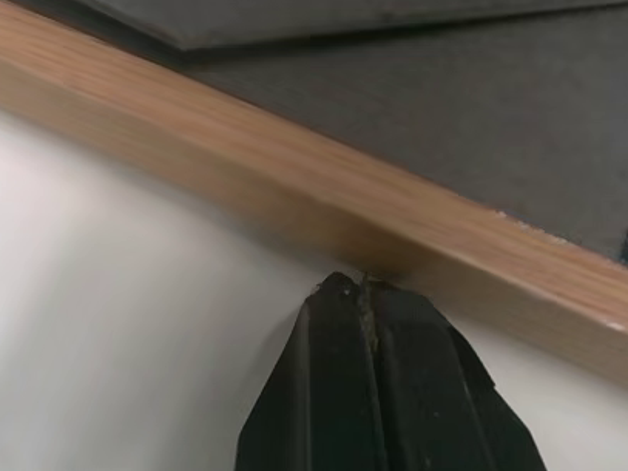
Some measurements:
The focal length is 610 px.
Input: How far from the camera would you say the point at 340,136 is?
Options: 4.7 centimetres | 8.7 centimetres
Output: 8.7 centimetres
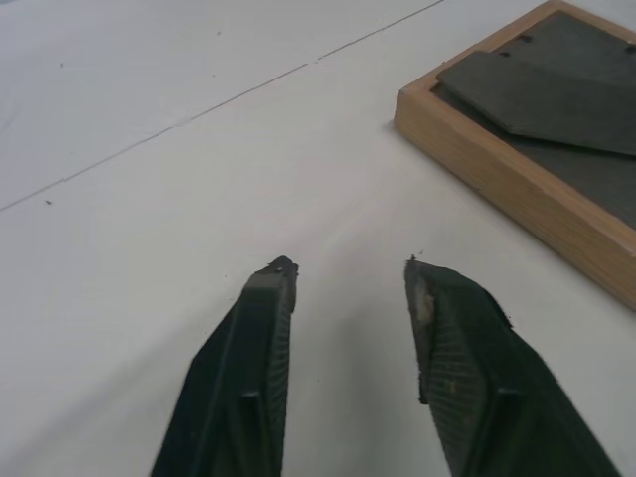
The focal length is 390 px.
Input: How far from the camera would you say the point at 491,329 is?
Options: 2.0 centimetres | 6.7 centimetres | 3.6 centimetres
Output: 6.7 centimetres
